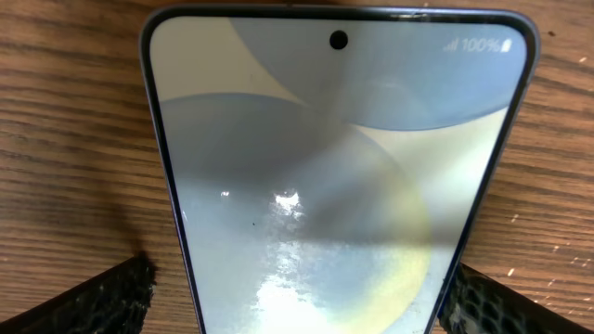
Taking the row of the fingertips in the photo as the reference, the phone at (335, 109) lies above it.
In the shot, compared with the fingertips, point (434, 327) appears lower.
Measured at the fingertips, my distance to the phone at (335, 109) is 57 millimetres.
